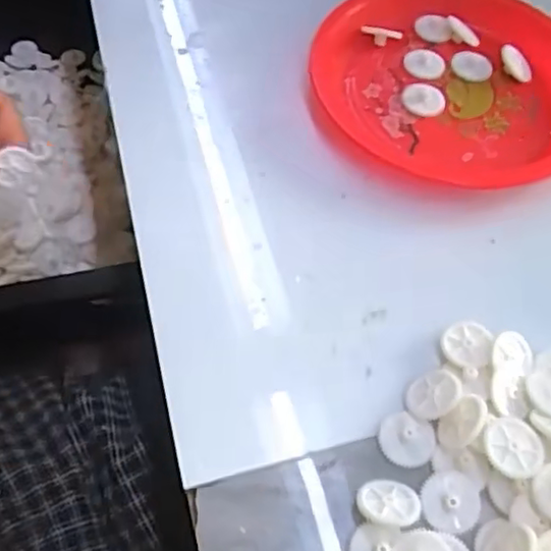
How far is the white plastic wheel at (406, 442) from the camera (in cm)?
25.5
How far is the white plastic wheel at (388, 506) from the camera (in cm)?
23.8
